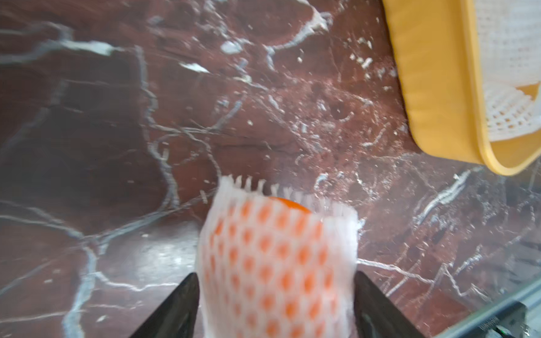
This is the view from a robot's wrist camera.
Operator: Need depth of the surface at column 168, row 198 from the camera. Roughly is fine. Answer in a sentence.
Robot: The distance between the lens and the surface at column 168, row 198 is 5 inches.
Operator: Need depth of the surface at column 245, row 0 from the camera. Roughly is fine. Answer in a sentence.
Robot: The distance between the lens and the surface at column 245, row 0 is 5 inches.
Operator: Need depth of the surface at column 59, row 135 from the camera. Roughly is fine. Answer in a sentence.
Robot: The distance between the lens and the surface at column 59, row 135 is 4 inches.
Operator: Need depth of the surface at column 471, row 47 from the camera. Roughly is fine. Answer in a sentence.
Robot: The distance between the lens and the surface at column 471, row 47 is 5 inches.
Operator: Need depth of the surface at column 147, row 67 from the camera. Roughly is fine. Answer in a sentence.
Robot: The distance between the lens and the surface at column 147, row 67 is 5 inches.
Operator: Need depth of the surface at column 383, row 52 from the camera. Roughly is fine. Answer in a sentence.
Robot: The distance between the lens and the surface at column 383, row 52 is 7 inches.
